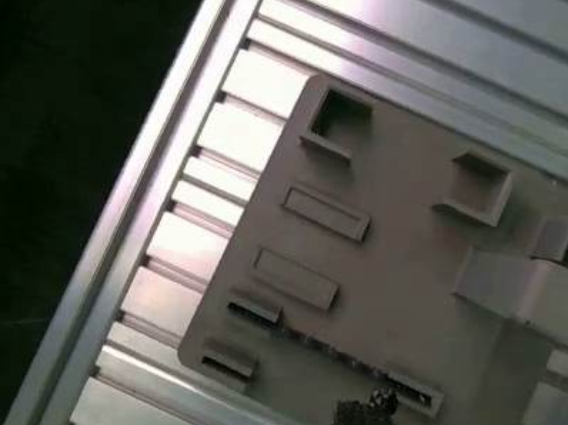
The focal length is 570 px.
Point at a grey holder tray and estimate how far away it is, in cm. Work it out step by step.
Position in the image: (348, 288)
Edges: (244, 213), (547, 356)
Size in the image = sqrt((547 - 244)^2 + (356 - 213)^2) = 335 px
Real size: about 21.5 cm
Depth = focal length * real size / size in the image = 570 * 21.5 / 335 = 36.6 cm
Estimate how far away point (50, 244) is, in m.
1.160
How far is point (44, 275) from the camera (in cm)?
115.6
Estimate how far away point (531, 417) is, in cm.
36.4
